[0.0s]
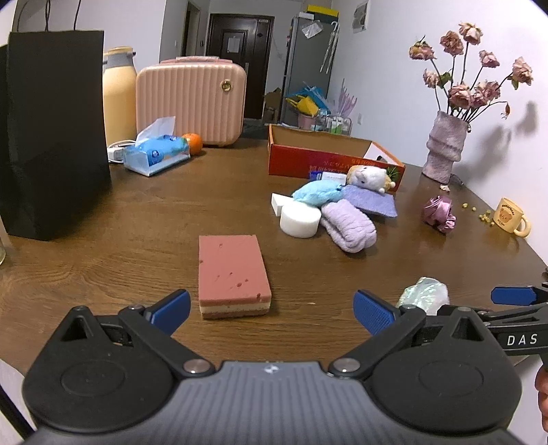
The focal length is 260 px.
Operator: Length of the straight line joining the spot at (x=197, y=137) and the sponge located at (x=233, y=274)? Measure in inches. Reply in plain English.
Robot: Around 18.2 inches.
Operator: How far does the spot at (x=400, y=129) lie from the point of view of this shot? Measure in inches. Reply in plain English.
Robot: The depth is 52.6 inches.
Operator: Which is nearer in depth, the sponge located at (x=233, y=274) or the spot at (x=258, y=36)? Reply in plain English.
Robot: Should be the sponge located at (x=233, y=274).
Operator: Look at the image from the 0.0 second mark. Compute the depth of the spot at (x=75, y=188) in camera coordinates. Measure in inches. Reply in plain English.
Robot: About 14.3 inches.
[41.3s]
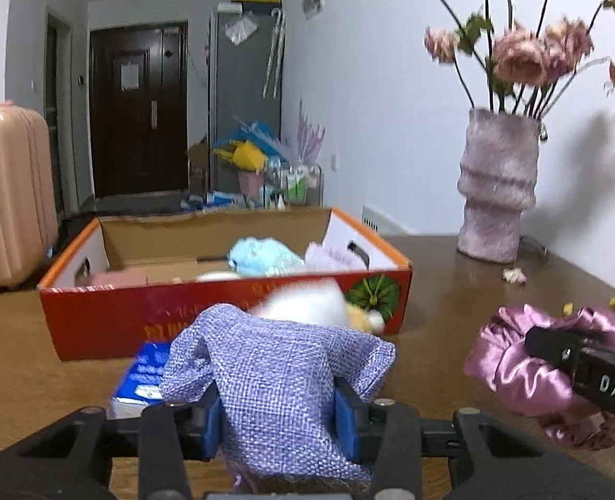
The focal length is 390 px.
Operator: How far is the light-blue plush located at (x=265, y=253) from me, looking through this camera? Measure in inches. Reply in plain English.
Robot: Looks like 17.9 inches.
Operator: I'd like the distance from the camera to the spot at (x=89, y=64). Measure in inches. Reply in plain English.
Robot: That's 146.2 inches.
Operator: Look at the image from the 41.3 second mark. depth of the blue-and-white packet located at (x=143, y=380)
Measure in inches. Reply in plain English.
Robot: I'd say 9.5 inches.
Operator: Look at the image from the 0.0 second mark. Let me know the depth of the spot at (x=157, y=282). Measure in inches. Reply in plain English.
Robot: Estimated at 10.6 inches.
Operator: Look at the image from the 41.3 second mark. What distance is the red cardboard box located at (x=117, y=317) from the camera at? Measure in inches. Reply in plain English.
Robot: Roughly 11.3 inches from the viewpoint.
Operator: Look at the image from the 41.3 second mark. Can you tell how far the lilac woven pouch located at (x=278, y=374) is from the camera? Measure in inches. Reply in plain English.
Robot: 5.0 inches, roughly.
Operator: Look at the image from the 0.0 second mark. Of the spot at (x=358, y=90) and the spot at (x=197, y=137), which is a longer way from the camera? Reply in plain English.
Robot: Farther: the spot at (x=358, y=90)
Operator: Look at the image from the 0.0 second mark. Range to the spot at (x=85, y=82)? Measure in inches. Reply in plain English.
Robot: The depth is 12.3 inches.
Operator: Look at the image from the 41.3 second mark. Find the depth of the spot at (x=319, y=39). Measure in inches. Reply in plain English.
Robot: The depth is 78.6 inches.
